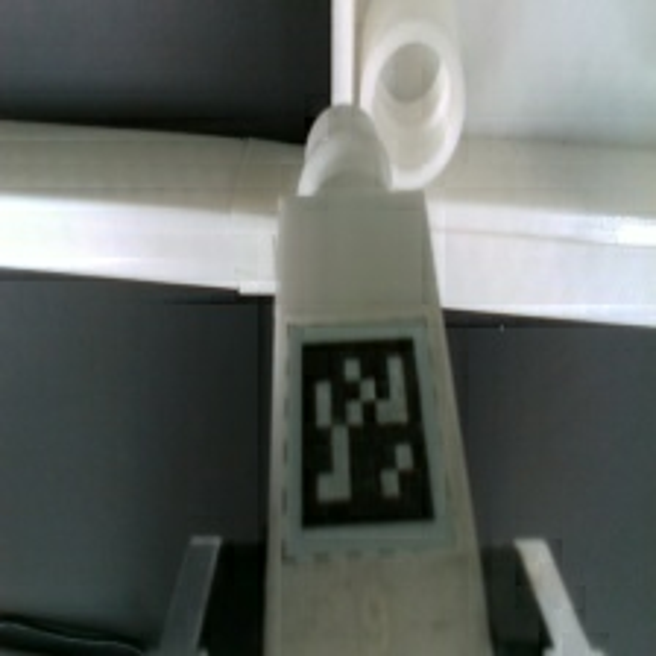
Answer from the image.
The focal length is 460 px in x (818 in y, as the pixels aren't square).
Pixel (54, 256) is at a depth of 0.178 metres.
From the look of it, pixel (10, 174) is 0.176 metres from the camera.
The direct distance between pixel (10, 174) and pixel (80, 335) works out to 0.075 metres.
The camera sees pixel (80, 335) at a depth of 0.241 metres.
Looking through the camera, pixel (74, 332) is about 0.240 metres away.
